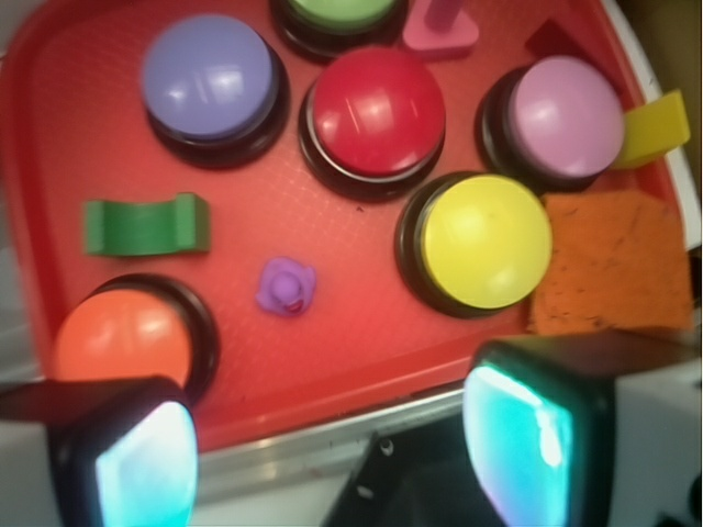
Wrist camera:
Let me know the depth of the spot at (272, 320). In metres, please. 0.214
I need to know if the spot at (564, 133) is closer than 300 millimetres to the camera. yes
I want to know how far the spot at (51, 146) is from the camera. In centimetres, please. 21.1
